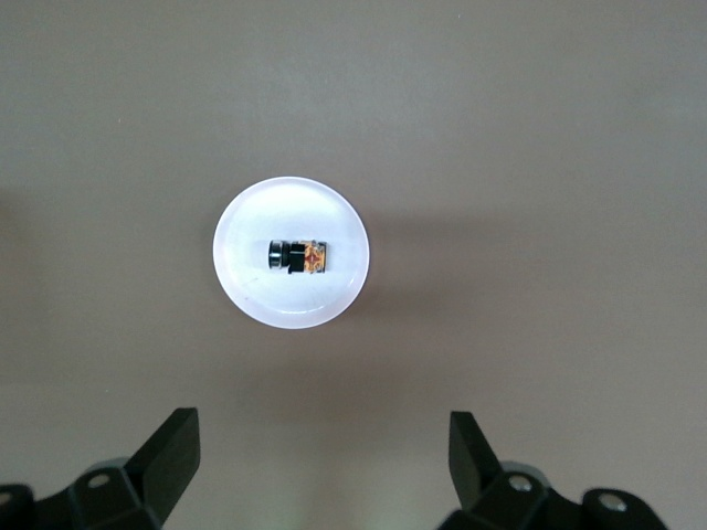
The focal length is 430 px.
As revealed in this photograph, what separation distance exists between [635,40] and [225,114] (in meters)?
0.46

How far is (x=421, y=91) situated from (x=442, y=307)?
0.26 meters

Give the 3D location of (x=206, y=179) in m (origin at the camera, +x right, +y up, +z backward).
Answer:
(-0.177, 0.103, -0.503)

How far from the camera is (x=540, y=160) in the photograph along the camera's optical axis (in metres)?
0.50

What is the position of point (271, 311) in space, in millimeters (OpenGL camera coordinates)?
(-107, -57, -538)

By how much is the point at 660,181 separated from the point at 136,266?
2.112 feet

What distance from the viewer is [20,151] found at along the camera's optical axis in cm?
49.2

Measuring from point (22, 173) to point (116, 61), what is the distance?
17.6cm

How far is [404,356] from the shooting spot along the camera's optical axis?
1.832 ft

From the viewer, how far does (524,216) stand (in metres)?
0.52

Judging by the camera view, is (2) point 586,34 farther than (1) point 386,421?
No

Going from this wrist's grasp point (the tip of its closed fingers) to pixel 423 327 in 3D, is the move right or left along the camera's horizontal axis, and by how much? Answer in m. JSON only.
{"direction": "right", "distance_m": 0.097}

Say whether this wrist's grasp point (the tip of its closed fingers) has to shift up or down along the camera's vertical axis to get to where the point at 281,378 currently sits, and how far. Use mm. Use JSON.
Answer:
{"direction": "down", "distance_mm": 88}

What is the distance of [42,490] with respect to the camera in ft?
1.98

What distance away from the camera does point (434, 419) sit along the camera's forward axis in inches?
22.85

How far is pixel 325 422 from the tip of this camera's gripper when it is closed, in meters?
0.45

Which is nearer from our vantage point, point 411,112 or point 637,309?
point 411,112

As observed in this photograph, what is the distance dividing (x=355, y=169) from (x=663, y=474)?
23.89 inches

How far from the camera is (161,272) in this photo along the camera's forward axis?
1.737ft

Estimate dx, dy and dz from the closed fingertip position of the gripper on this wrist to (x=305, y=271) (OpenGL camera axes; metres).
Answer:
(-0.049, 0.055, -0.339)

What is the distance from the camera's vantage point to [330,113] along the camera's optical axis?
485mm

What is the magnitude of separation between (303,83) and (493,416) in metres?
0.49

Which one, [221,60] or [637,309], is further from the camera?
[637,309]

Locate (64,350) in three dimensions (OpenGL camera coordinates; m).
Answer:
(-0.381, -0.110, -0.554)

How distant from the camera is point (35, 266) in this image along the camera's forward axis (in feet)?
1.72
